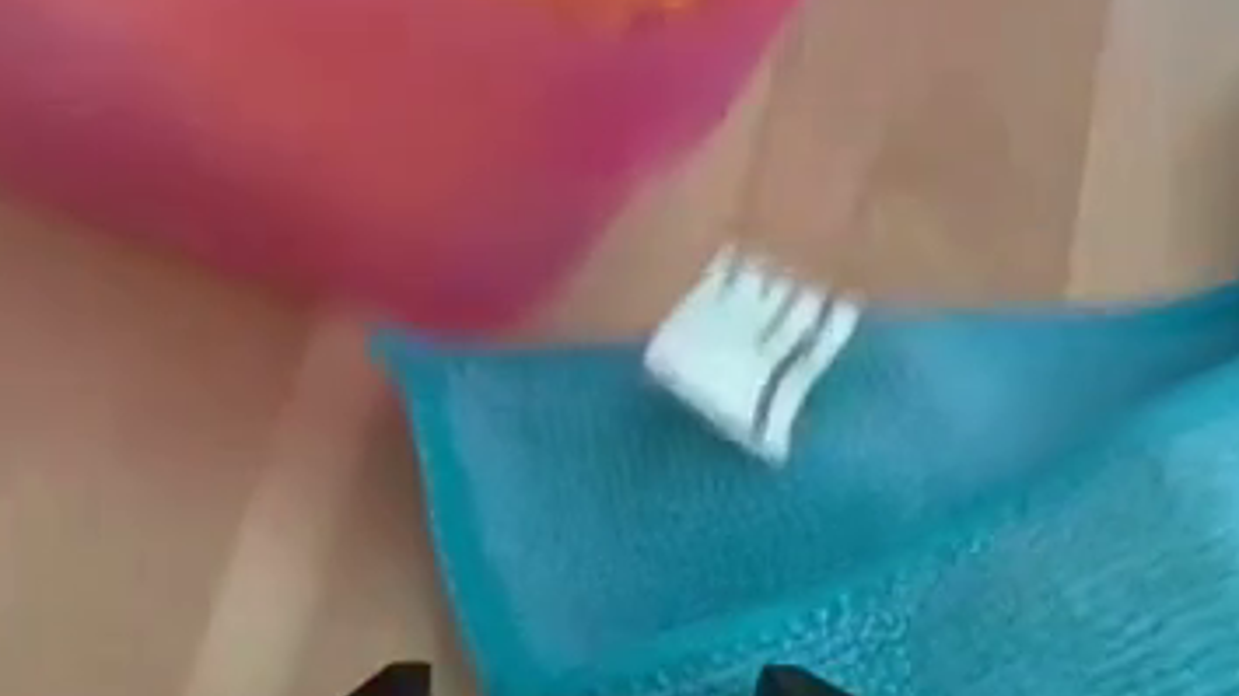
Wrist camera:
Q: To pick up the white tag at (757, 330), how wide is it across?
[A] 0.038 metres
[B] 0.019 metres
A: [B]
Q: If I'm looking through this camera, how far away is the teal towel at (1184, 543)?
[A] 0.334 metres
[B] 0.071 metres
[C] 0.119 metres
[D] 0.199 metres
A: [C]
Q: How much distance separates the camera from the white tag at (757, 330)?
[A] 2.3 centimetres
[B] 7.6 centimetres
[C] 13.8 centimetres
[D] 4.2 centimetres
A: [C]
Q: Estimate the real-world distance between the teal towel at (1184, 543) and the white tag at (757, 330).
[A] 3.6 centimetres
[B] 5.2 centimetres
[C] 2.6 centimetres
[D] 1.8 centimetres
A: [B]
